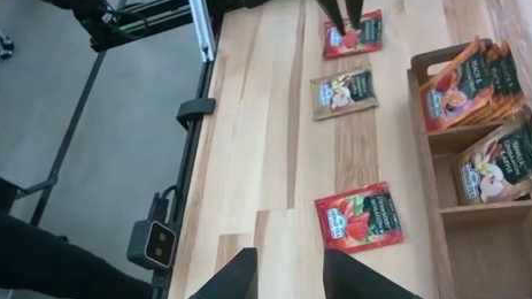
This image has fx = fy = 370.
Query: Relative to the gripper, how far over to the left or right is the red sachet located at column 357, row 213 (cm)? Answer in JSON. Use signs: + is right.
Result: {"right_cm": 9.2}
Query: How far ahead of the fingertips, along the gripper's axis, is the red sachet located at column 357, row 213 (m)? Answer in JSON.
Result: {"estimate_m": 0.247}
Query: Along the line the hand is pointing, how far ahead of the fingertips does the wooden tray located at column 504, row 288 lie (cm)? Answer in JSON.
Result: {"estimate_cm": 15.4}
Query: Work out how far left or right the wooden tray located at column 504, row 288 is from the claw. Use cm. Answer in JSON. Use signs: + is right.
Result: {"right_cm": 18.8}
